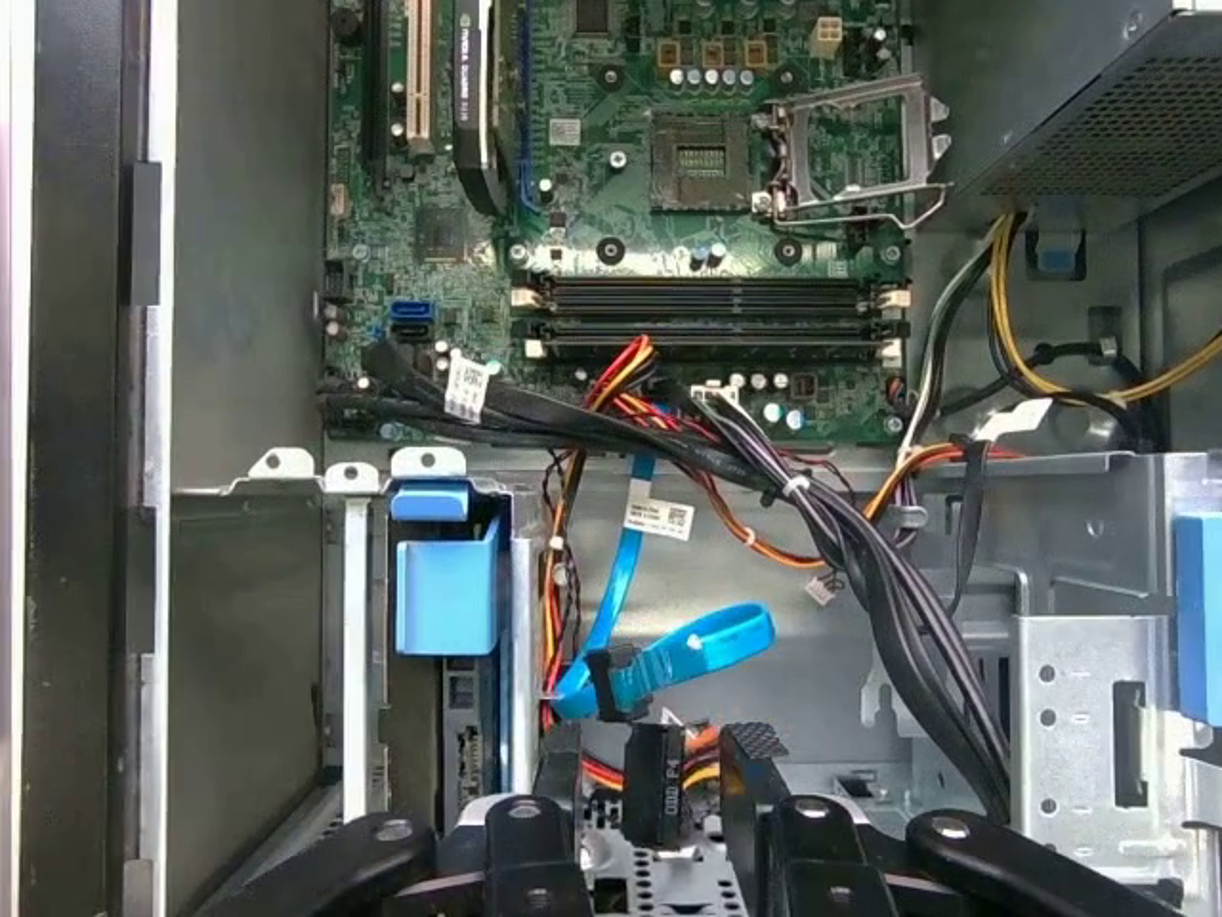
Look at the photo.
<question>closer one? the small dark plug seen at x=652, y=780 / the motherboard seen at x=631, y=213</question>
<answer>small dark plug</answer>
